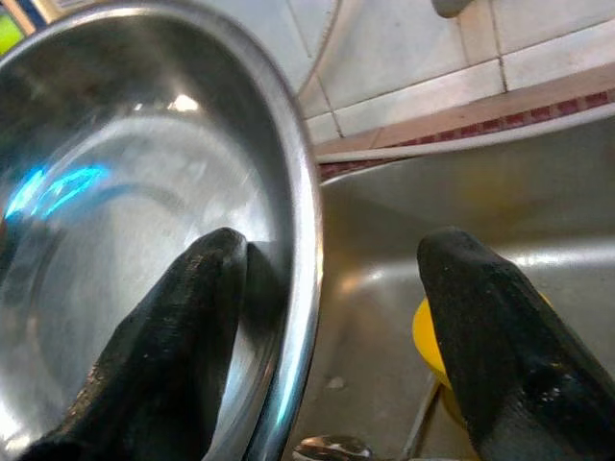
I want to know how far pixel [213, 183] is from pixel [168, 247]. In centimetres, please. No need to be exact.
Around 3 cm, point to point.

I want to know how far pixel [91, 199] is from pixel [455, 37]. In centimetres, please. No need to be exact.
Around 38 cm, point to point.

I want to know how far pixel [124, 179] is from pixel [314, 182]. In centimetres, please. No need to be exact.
Around 10 cm, point to point.

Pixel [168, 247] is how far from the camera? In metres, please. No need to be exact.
Close to 0.13 m.

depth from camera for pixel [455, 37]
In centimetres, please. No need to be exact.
About 38 cm from the camera.

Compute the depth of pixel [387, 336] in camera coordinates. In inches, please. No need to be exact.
It's roughly 16 in from the lens.

